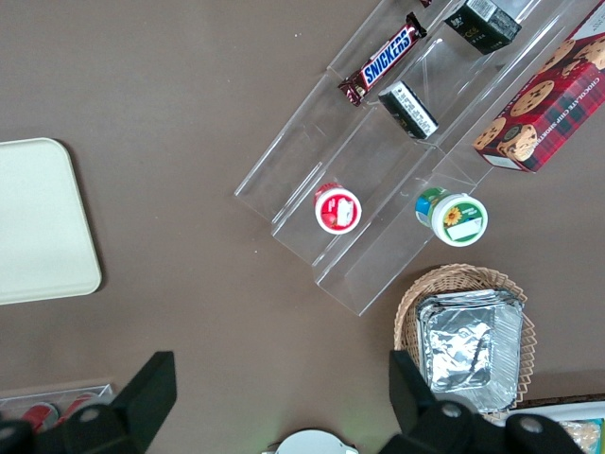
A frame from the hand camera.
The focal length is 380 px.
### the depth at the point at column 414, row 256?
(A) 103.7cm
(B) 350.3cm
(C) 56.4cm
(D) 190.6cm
(C)

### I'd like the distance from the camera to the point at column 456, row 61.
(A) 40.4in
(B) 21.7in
(B)

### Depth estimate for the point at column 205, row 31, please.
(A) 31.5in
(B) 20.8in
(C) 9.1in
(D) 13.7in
(B)

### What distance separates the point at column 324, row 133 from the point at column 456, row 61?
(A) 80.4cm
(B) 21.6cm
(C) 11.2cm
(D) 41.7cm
(B)

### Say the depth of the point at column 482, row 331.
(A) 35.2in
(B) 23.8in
(B)

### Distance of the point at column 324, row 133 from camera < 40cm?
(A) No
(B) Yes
(A)

